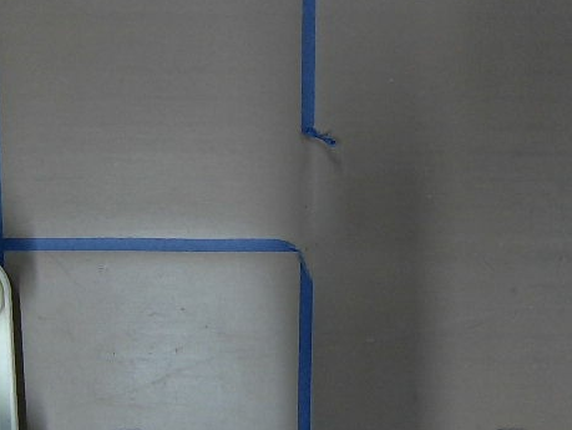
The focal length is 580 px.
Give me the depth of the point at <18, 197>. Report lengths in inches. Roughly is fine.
Depth: 17 in.

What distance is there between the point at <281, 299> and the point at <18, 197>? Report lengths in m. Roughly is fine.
It comes to 0.22 m.

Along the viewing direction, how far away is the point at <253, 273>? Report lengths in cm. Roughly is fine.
Somewhere near 44 cm.

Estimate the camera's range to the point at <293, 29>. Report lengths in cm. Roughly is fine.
It's about 43 cm away.

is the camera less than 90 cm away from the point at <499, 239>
yes

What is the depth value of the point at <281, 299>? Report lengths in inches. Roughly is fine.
The camera is 18 in from the point at <281, 299>.

